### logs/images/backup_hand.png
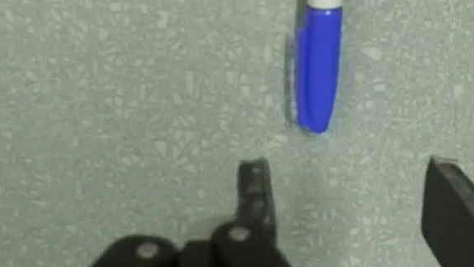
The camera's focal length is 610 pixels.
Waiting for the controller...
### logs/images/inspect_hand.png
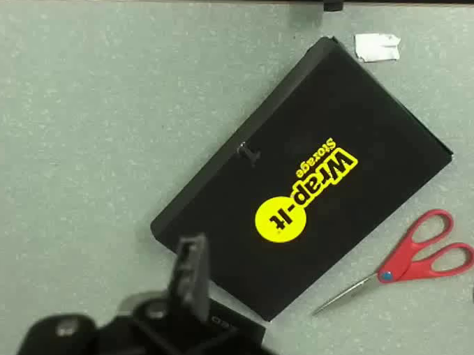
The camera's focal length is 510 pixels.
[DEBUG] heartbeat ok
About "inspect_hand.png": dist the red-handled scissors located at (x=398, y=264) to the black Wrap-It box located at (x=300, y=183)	14.0 cm
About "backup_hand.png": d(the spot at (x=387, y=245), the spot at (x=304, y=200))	4.3 cm
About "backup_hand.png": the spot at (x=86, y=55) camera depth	24.8 cm
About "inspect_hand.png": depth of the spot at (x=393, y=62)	49.5 cm
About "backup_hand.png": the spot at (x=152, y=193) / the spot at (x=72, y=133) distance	4.4 cm
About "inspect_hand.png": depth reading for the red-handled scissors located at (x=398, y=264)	53.2 cm
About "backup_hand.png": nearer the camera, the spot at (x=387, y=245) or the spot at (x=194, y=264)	the spot at (x=194, y=264)
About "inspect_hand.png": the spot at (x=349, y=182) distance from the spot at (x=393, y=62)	12.2 cm
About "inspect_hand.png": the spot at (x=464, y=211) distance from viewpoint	50.9 cm
